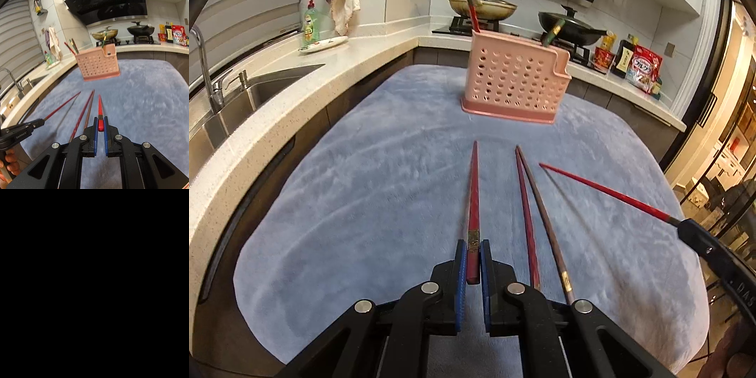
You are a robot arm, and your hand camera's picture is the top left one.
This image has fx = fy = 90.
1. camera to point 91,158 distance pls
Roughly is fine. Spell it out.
Six inches
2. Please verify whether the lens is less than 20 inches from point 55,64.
No
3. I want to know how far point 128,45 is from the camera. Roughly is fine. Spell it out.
Twenty-seven inches
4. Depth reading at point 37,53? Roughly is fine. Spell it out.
Thirty-seven inches
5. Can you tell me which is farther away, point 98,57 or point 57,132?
Point 98,57
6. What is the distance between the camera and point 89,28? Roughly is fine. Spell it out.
Forty-four inches
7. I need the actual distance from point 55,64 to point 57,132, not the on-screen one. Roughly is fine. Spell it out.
Thirty-six inches
